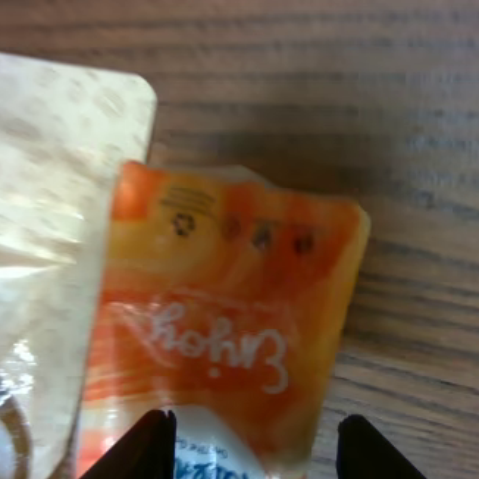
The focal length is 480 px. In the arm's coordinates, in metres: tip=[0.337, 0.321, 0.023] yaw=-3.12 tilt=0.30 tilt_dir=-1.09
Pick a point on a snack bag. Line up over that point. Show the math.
Snack bag: at (237, 251)
Spot straight below the gripper: (261, 431)
Error right in the picture ≈ -0.005 m
Error up in the picture ≈ 0.037 m
Picture right, in the arm's axes = (cos(yaw), sin(yaw)) = (cos(-3.12), sin(-3.12)) = (-1.000, -0.022)
Picture up, in the arm's axes = (-sin(yaw), cos(yaw)) = (0.022, -1.000)
Move = error right × picture right + error up × picture up = -0.005 × (-1.000, -0.022) + 0.037 × (0.022, -1.000) = (0.006, -0.037) m
New position = tip + move = (0.337, 0.321) + (0.006, -0.037) = (0.343, 0.284) m
Length of the move = √(0.006² + (-0.037)²) = 0.037 m
Lined up already (within 0.02 m)? 0.037 ≥ 0.02, so no
